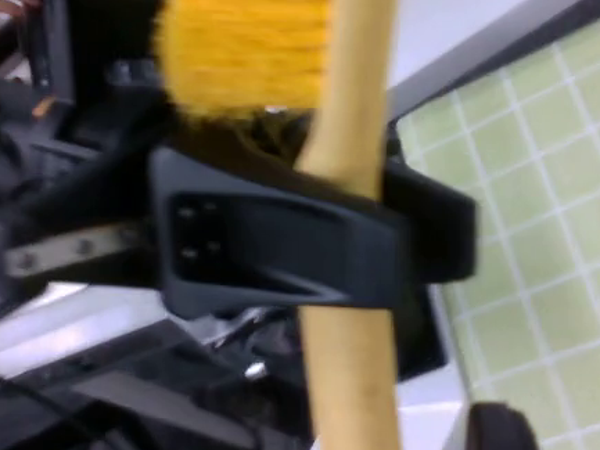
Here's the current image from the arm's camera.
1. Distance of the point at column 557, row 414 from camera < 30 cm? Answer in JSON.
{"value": false}
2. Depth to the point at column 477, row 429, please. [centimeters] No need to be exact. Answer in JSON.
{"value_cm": 10}
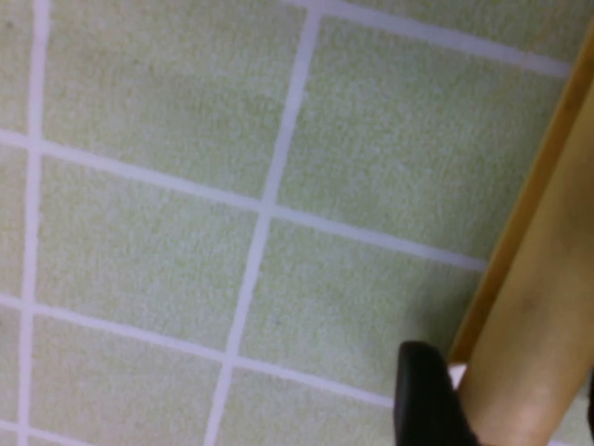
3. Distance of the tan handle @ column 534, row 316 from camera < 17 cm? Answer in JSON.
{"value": true}
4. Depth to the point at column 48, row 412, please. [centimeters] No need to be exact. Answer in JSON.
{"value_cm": 14}
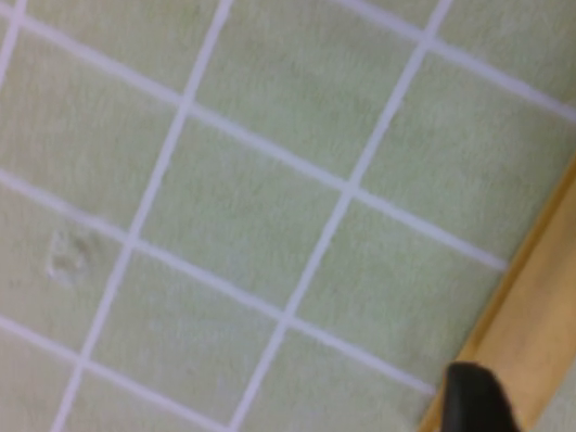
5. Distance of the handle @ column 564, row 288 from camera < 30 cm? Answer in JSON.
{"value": true}
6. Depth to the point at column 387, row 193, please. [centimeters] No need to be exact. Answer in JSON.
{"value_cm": 17}
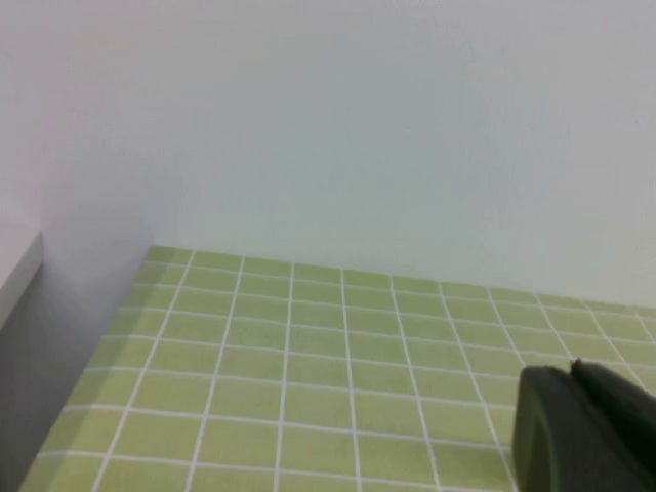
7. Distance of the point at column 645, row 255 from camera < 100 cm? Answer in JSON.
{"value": true}
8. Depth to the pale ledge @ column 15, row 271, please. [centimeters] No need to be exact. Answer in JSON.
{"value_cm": 52}
